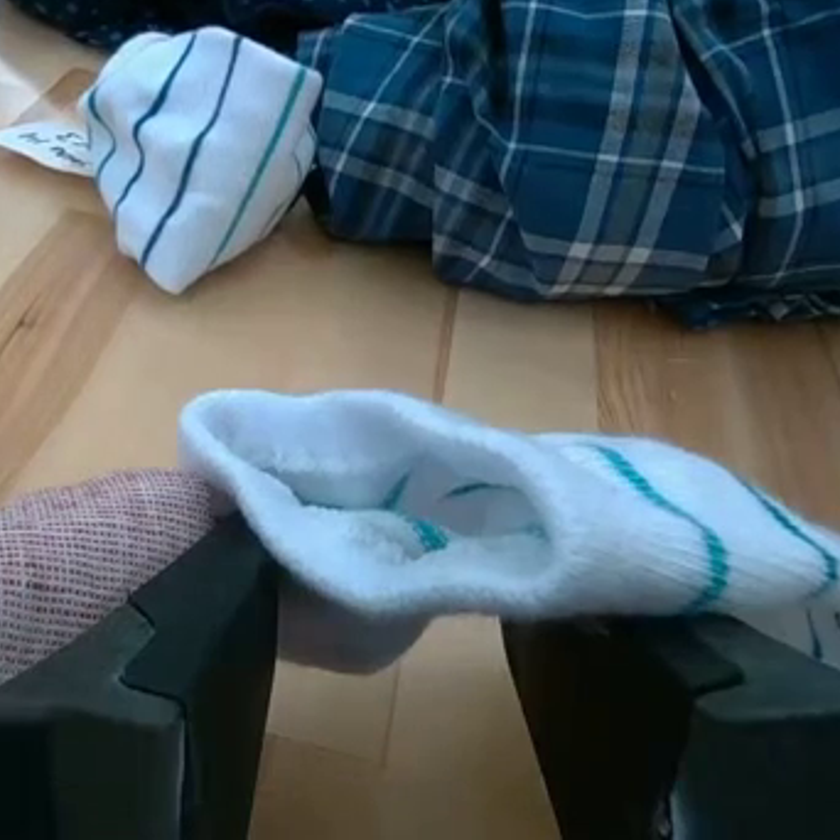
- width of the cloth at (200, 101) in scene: 7.2 cm.
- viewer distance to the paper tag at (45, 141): 29.1 cm.
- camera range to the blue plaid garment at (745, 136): 21.5 cm.
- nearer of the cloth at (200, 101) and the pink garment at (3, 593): The pink garment.
